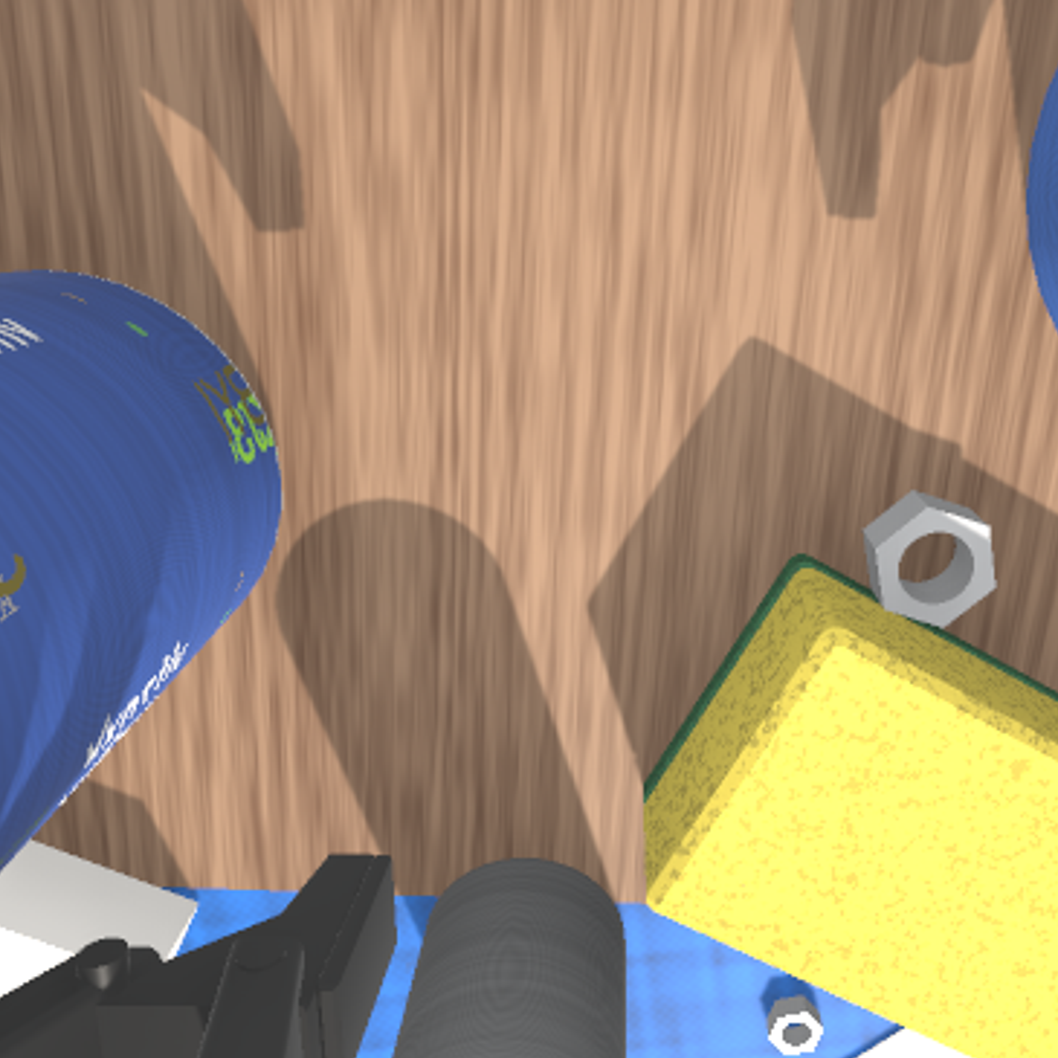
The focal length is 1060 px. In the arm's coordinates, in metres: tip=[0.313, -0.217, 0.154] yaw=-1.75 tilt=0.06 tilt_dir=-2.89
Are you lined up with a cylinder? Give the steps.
Cylinder: at (508, 1050)
Going straight down, the gripper lands at: (694, 649)
Error right in the image: about -0.031 m
Error up in the image: about -0.043 m
Image right, in the arm's axes = (cos(yaw), sin(yaw)) = (cos(-1.75), sin(-1.75)) = (-0.178, -0.984)
Image up, in the arm's axes = (-sin(yaw), cos(yaw)) = (0.984, -0.178)
Move = error right * image right + error up * image up = -0.031 * (-0.178, -0.984) + (-0.043) * (0.984, -0.178) = (-0.037, 0.038) m
Target = tip + move = (0.313, -0.217) + (-0.037, 0.038) = (0.276, -0.179) m
Length of the move = sqrt((-0.037)^2 + 0.038^2) = 0.053 m
Lined up (within 0.02 m)? 0.053 >= 0.02, so no
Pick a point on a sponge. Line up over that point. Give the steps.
Sponge: at (917, 824)
Going straight down, the gripper lands at: (694, 649)
Error right in the image: about 0.032 m
Error up in the image: about -0.015 m
Image right, in the arm's axes = (cos(yaw), sin(yaw)) = (cos(-1.75), sin(-1.75)) = (-0.178, -0.984)
Image up, in the arm's axes = (-sin(yaw), cos(yaw)) = (0.984, -0.178)
Move = error right * image right + error up * image up = 0.032 * (-0.178, -0.984) + (-0.015) * (0.984, -0.178) = (-0.020, -0.029) m
Target = tip + move = (0.313, -0.217) + (-0.020, -0.029) = (0.293, -0.246) m
Length of the move = sqrt((-0.020)^2 + (-0.029)^2) = 0.035 m
Lined up before moving (within 0.02 m)? 0.035 >= 0.02, so no
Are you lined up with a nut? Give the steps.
Nut: at (952, 581)
Going straight down, the gripper lands at: (694, 649)
Error right in the image: about 0.044 m
Error up in the image: about 0.014 m
Image right, in the arm's axes = (cos(yaw), sin(yaw)) = (cos(-1.75), sin(-1.75)) = (-0.178, -0.984)
Image up, in the arm's axes = (-sin(yaw), cos(yaw)) = (0.984, -0.178)
Move = error right * image right + error up * image up = 0.044 * (-0.178, -0.984) + 0.014 * (0.984, -0.178) = (0.006, -0.046) m
Target = tip + move = (0.313, -0.217) + (0.006, -0.046) = (0.319, -0.263) m
Length of the move = sqrt(0.006^2 + (-0.046)^2) = 0.046 m
Lined up (within 0.02 m)? 0.046 >= 0.02, so no
